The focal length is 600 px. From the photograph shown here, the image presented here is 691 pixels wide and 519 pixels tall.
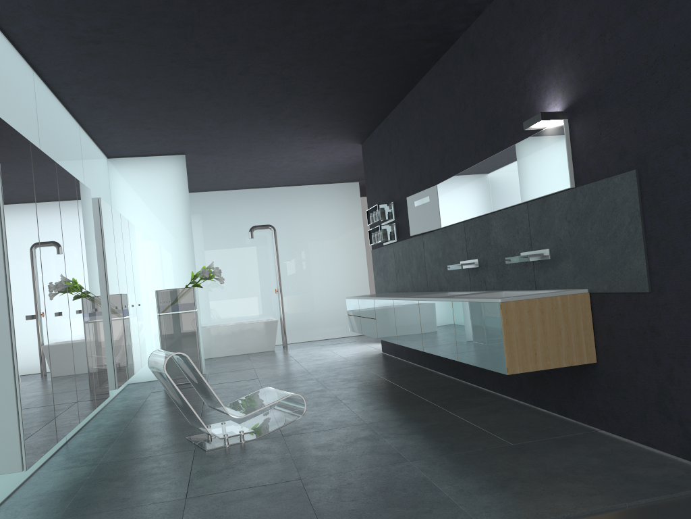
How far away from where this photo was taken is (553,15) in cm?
466

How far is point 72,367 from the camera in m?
4.96

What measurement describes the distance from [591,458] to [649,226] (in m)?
1.56

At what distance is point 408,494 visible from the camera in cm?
363

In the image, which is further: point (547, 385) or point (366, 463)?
point (547, 385)

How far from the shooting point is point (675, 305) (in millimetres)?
3686

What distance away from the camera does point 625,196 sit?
401cm

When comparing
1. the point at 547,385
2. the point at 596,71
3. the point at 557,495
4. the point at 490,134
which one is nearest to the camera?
the point at 557,495

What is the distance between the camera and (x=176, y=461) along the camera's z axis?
487 centimetres

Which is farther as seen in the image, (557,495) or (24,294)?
(24,294)

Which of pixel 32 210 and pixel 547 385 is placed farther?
pixel 547 385

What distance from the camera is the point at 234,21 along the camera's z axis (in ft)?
17.9

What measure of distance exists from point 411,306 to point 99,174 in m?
5.57

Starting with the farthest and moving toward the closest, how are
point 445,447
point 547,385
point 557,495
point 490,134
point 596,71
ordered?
1. point 490,134
2. point 547,385
3. point 445,447
4. point 596,71
5. point 557,495

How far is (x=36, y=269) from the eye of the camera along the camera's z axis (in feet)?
13.9

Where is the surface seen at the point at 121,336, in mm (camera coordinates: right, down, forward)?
(-2768, 784, 7381)

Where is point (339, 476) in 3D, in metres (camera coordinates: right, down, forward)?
(-0.04, 1.39, 4.10)

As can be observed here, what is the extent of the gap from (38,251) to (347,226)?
10675 millimetres

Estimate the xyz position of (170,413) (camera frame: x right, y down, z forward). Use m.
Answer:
(-2.04, 1.65, 6.98)

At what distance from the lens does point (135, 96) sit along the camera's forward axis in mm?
7197

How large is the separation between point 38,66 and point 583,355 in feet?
19.0

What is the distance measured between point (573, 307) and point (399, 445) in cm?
170

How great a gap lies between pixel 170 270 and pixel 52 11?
560cm
